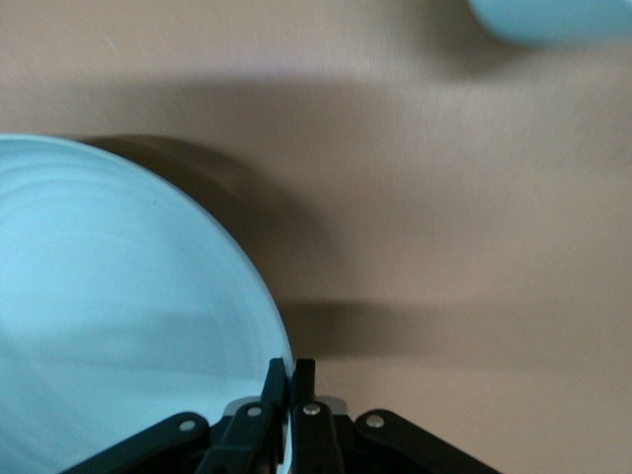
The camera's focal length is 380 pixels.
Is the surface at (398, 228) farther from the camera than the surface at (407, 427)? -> yes
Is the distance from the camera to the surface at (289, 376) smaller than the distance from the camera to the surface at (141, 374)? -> yes
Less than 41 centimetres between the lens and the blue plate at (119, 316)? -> yes
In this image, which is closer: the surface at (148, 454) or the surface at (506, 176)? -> surface at (148, 454)
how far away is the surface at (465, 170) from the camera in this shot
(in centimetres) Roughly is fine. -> 15
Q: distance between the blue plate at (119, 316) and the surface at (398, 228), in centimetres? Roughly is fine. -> 13
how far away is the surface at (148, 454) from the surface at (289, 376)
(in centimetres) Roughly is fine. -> 6
